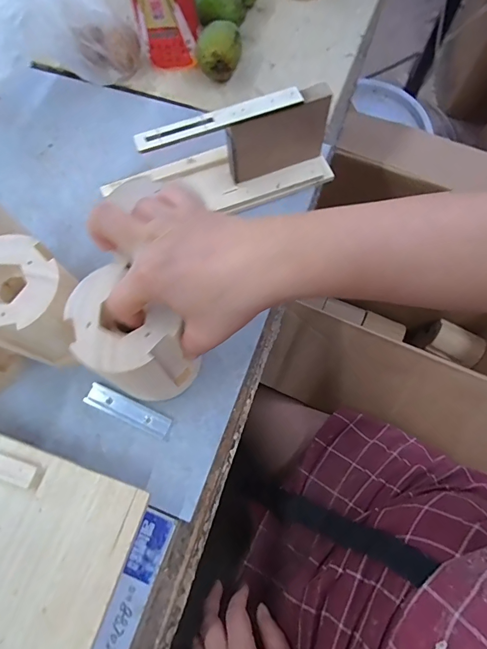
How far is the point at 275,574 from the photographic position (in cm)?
40.0

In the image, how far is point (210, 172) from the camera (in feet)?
1.28

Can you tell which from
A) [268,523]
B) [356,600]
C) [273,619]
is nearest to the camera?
[356,600]

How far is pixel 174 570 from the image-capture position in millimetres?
303

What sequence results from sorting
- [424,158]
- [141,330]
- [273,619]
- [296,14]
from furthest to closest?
[424,158] → [296,14] → [273,619] → [141,330]

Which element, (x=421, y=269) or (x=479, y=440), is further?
(x=479, y=440)

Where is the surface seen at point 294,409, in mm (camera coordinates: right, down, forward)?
(69, 116, 501)

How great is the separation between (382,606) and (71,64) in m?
0.59

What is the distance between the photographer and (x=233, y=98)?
1.419ft

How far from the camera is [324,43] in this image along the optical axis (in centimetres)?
44.9

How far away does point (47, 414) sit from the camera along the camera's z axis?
12.89 inches

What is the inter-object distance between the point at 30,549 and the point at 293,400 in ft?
1.08

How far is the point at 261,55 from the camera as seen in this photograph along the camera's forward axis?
1.475 ft

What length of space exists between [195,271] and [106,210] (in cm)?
7.0

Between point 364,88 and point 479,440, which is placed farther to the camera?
point 364,88

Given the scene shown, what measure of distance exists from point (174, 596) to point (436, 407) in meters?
0.36

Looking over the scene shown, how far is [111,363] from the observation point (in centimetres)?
23.1

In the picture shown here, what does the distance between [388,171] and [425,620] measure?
20.57 inches

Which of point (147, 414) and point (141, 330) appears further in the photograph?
point (147, 414)

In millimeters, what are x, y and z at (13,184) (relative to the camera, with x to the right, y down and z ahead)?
(-249, -152, 398)

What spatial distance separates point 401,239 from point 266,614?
0.37 meters

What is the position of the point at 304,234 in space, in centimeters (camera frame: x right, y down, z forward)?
(3.2, -4.7, 19.2)

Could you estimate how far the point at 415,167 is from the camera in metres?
0.61
